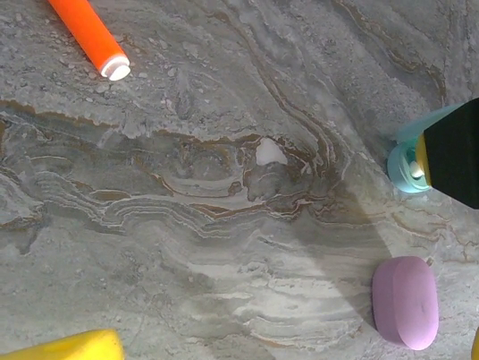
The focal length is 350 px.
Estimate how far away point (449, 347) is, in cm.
26.8
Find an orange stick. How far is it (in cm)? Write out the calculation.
Location: (82, 21)
Endpoints: (78, 43), (104, 25)
Size in the image = √((104 - 78)² + (43 - 25)²) = 32 px
Real size ≈ 1.6 cm
Depth = focal length × real size / size in the image = 350 × 1.6 / 32 = 17.5 cm
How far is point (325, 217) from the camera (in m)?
0.232
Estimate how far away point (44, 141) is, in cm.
16.1
